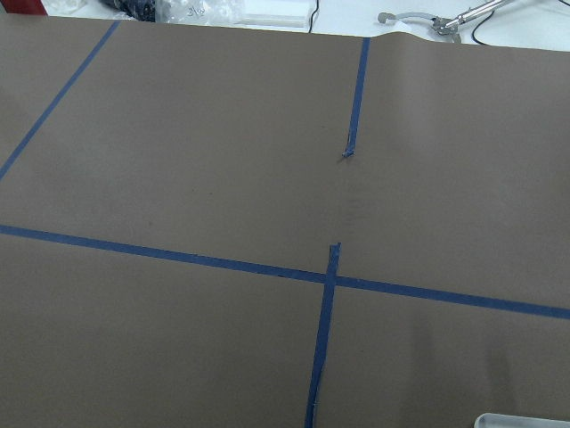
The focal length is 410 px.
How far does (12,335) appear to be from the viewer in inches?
14.95

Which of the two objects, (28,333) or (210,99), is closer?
(28,333)

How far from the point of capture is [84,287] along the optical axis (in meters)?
0.403

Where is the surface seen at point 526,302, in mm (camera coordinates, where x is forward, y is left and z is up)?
(370, -216, -77)

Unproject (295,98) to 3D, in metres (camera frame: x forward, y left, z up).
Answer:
(0.544, -0.013, 0.155)

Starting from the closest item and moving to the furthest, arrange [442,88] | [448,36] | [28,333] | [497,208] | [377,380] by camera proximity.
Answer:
[377,380] → [28,333] → [497,208] → [442,88] → [448,36]

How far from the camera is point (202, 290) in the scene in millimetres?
394

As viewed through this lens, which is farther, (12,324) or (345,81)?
(345,81)

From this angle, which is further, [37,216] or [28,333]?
[37,216]

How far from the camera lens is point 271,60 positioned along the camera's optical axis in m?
0.593

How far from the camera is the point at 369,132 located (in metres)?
0.501

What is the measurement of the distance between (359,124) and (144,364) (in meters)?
0.355

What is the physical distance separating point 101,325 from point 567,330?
0.411 meters

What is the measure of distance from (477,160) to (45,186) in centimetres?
49.6

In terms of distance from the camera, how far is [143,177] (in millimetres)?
479

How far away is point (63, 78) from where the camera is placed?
0.595 m

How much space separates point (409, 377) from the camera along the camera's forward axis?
34.0 centimetres

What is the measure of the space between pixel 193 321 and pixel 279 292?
0.082 meters

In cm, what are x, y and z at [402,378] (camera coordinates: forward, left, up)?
(33.9, -9.6, -13.3)

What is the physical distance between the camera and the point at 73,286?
40.5cm

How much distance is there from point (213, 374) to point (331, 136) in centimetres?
29.8

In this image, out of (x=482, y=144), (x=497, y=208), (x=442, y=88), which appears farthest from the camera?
(x=442, y=88)

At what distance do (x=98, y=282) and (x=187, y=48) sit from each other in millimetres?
384
